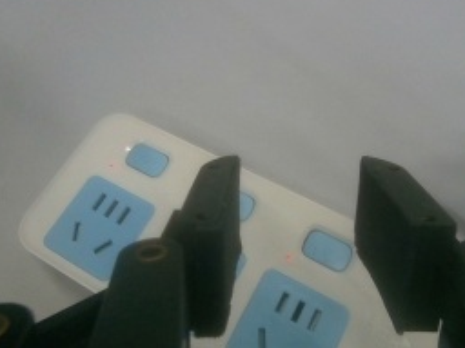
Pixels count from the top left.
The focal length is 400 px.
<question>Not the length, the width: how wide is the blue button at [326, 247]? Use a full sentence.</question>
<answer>Side to side, the width of the blue button at [326, 247] is about 1.1 cm.</answer>
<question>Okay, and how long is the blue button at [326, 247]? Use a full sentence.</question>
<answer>Tip to tip, the blue button at [326, 247] measures about 1.8 cm.</answer>
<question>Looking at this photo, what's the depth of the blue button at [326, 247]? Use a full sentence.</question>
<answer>The blue button at [326, 247] is at a depth of 15.0 cm.</answer>
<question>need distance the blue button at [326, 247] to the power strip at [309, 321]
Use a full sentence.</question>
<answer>The Euclidean distance from the blue button at [326, 247] to the power strip at [309, 321] measures 2.7 cm.</answer>
